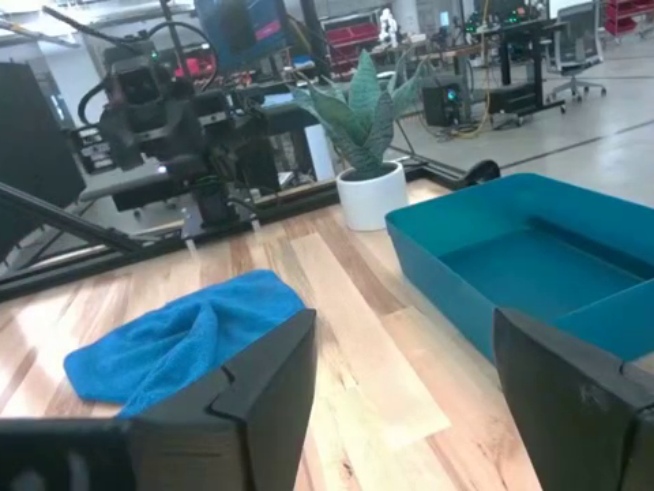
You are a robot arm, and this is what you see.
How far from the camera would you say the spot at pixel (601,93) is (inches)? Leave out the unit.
173.2
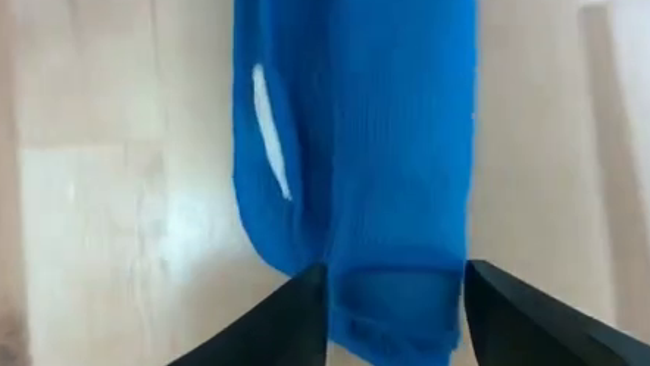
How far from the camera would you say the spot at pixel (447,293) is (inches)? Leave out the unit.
4.4
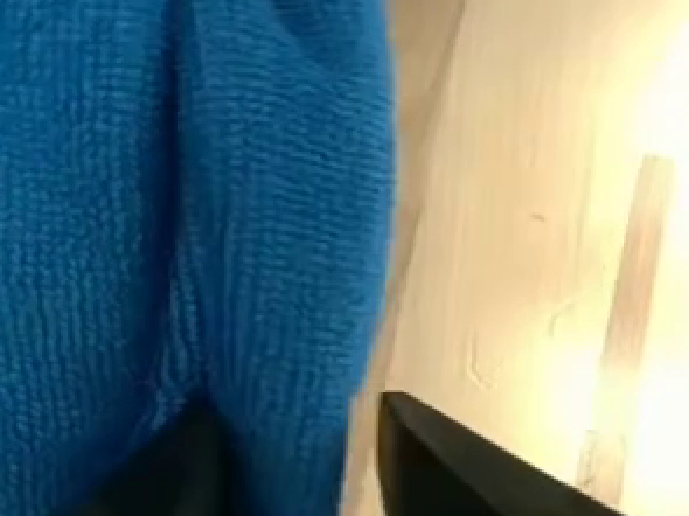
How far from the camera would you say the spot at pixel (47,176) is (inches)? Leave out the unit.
3.7
